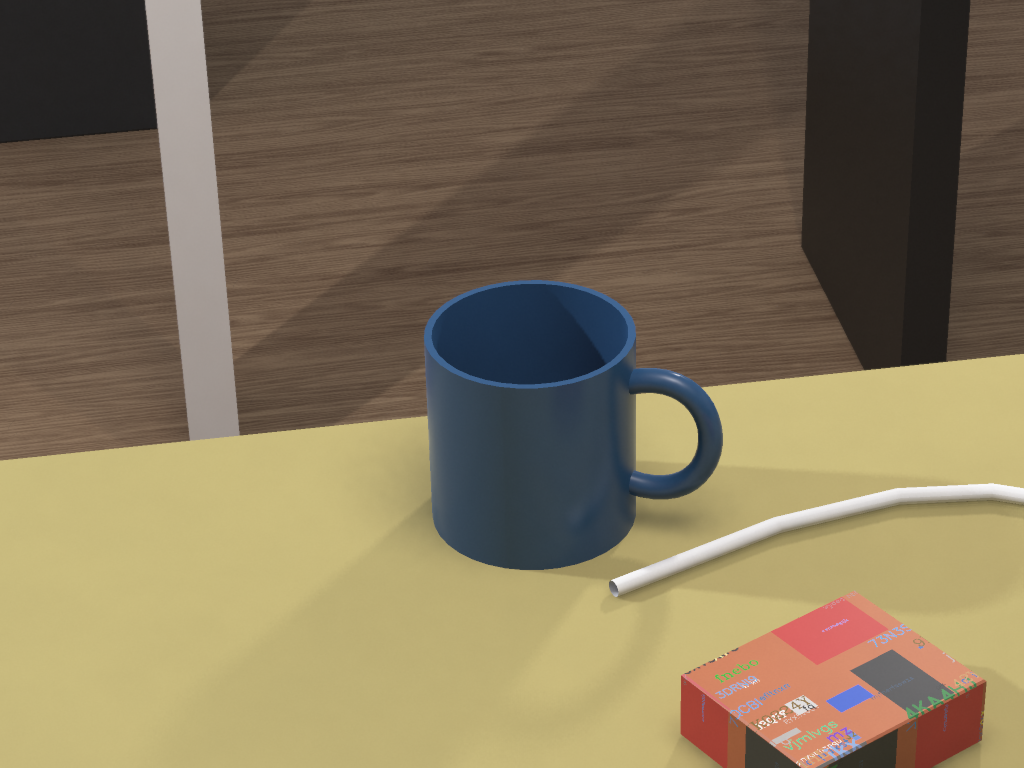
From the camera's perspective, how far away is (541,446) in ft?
3.540

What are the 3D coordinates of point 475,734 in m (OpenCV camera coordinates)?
(-0.013, 0.129, 1.023)

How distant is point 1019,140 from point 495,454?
2.064 m

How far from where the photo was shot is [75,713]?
3.409ft

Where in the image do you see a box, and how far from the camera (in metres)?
(834, 696), 0.991 metres

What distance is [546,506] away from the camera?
109.4 centimetres

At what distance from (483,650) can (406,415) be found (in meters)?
1.538

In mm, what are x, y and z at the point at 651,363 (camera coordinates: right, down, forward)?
(134, -20, 2668)

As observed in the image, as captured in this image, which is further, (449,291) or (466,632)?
(449,291)

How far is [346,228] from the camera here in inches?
114.71

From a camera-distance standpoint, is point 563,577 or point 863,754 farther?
point 563,577

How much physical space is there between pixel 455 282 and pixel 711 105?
0.483m

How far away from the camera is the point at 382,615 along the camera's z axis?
1.087 metres

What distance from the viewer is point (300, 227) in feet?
9.573

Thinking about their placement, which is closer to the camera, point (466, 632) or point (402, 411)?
point (466, 632)

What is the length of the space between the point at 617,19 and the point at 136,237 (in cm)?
73.6

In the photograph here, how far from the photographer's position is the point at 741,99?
10.338ft

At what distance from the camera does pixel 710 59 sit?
127.67 inches
